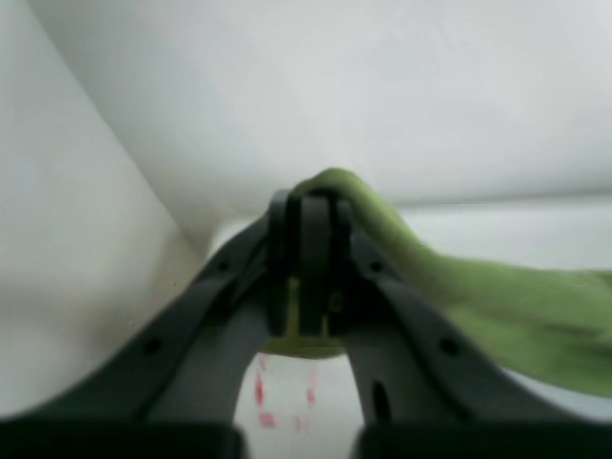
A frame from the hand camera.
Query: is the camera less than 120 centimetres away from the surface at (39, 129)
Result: Yes.
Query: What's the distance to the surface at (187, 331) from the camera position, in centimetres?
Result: 6.5 centimetres.
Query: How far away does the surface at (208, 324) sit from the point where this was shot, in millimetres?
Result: 69 millimetres.
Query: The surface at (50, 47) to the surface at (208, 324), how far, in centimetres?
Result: 64.2 centimetres.
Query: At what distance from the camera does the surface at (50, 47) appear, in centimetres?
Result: 51.2 centimetres.
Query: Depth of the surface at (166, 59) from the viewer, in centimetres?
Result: 51.2 centimetres.
